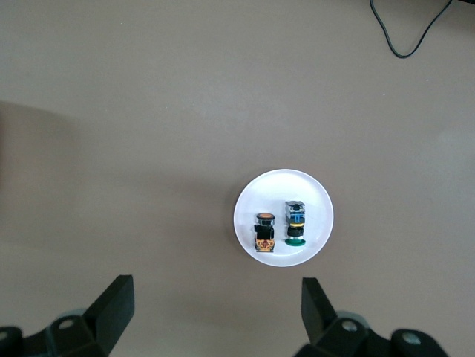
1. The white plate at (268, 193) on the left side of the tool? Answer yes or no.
no
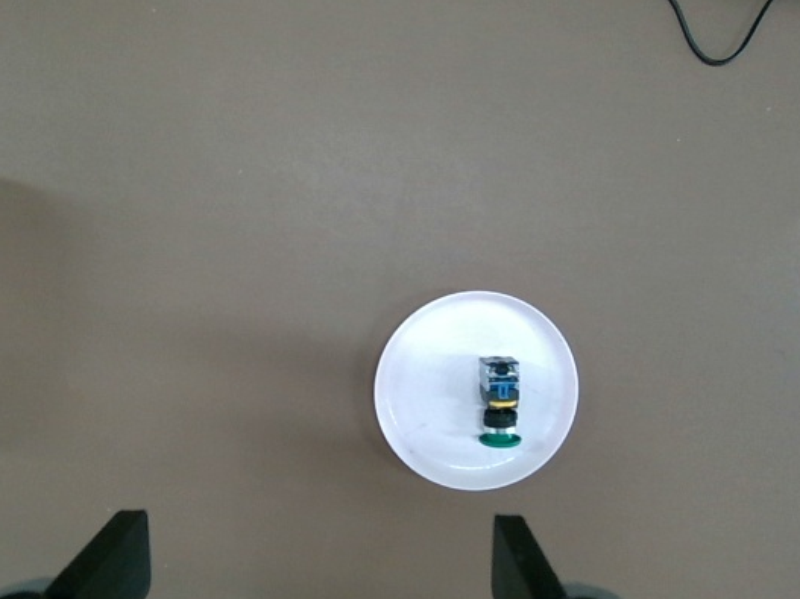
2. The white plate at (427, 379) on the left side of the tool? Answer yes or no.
no
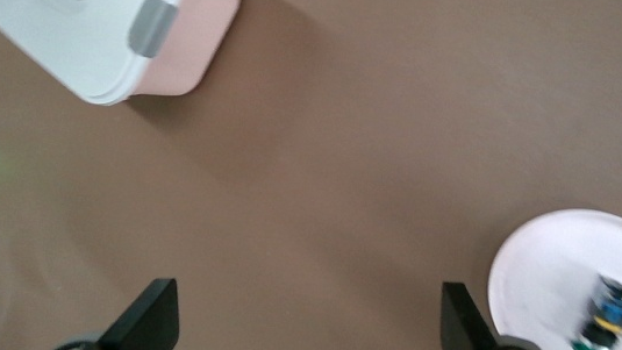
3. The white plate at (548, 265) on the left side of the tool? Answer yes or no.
no
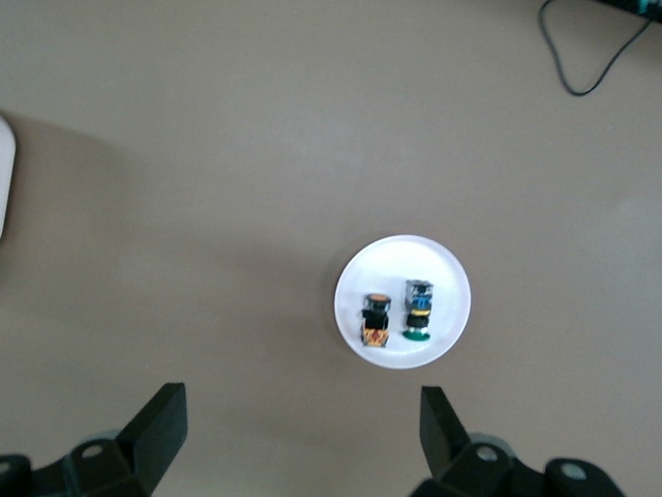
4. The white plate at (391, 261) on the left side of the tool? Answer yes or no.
no
